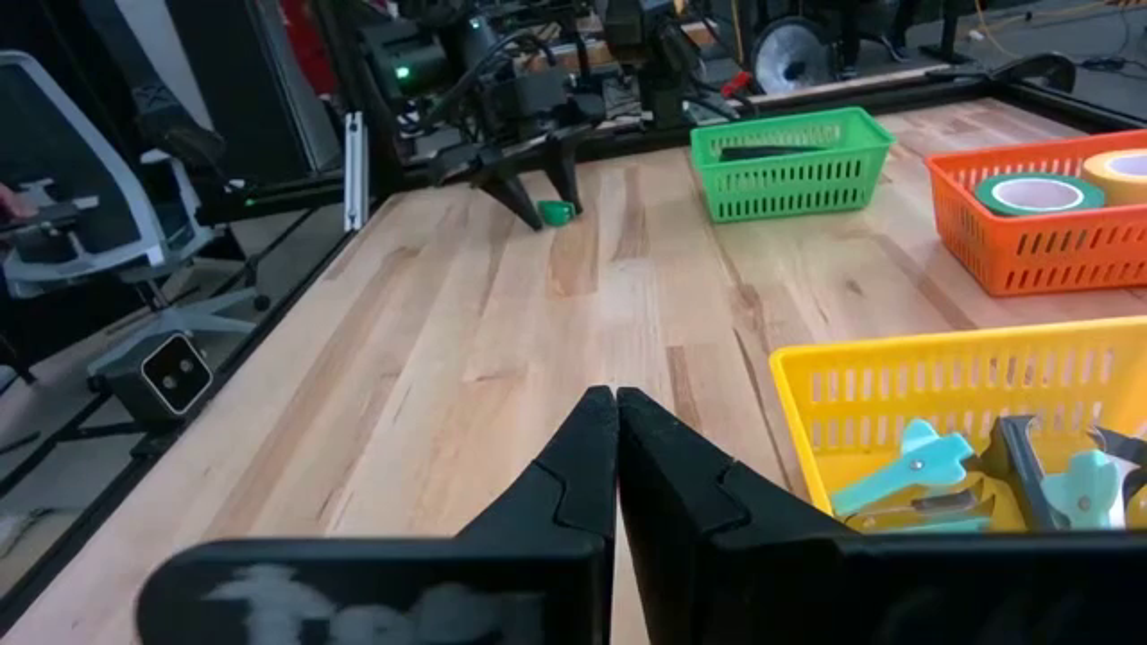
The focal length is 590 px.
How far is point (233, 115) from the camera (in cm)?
334.8
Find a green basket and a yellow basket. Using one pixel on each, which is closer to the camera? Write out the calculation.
Green basket: pixel (810, 181), depth ≈ 46.3 cm
Yellow basket: pixel (1061, 373), depth ≈ 23.7 cm
Depths: 23.7 < 46.3
Answer: yellow basket
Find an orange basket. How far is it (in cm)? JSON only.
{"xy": [1065, 251], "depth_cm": 31.7}
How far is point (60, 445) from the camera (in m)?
1.831
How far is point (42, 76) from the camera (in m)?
1.642
